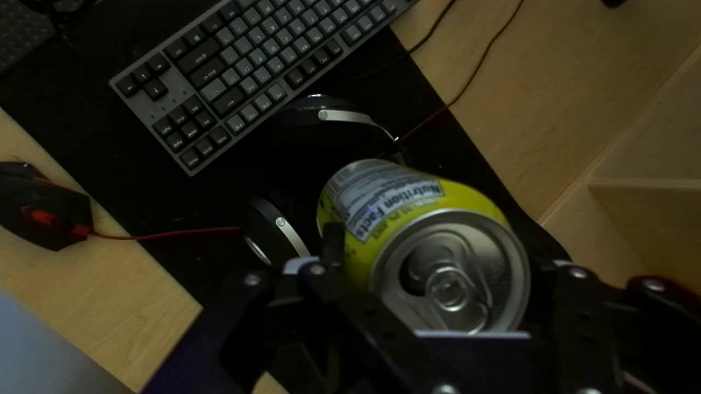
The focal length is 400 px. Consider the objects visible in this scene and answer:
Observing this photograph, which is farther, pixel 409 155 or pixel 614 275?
pixel 614 275

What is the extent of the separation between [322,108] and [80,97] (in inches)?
10.41

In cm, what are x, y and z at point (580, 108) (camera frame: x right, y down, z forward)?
(33.7, -13.3, 58.9)

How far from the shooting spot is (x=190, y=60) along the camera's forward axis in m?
0.435

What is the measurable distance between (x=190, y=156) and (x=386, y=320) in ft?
1.290

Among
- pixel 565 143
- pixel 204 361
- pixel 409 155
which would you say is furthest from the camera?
pixel 565 143

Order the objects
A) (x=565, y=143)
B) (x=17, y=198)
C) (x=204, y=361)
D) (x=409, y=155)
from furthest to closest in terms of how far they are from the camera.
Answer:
(x=565, y=143), (x=409, y=155), (x=17, y=198), (x=204, y=361)

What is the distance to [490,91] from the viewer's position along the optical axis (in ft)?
1.821

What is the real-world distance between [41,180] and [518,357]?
48.3 centimetres

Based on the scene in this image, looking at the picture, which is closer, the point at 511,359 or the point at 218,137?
the point at 511,359

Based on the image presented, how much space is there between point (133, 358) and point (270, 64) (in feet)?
1.218

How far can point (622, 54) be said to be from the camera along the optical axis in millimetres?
599

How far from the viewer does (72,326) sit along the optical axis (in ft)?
1.466

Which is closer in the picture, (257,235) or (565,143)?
(257,235)

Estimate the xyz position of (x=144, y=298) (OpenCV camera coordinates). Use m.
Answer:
(-0.238, 0.115, 0.462)

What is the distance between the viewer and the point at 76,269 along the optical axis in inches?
17.47

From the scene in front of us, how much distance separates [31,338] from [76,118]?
0.641m

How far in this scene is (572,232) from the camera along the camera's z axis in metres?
0.595

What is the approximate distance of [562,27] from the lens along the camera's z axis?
0.573m

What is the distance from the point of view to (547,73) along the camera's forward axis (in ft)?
1.877

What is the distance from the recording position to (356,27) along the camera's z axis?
473 mm

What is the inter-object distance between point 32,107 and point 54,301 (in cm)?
21.0

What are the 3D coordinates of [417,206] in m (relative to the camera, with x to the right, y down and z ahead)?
(0.024, 0.003, 0.145)
